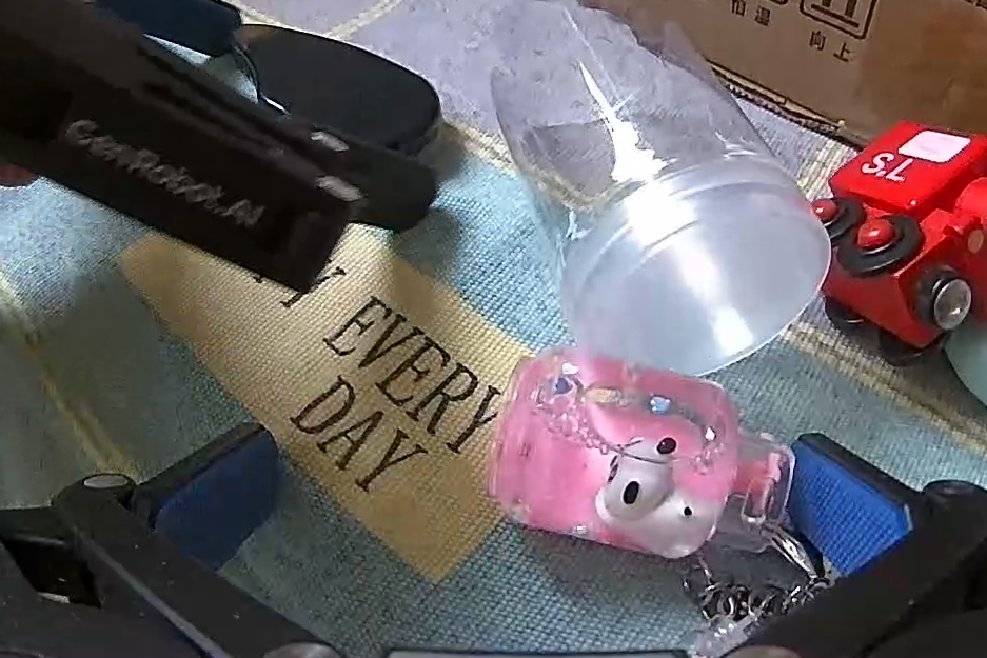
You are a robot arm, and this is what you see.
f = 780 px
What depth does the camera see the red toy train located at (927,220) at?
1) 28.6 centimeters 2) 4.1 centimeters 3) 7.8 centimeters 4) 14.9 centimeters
4) 14.9 centimeters
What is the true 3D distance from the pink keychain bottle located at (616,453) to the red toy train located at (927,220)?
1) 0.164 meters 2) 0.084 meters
2) 0.084 meters
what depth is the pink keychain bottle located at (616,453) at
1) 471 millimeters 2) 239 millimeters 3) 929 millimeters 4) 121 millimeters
4) 121 millimeters
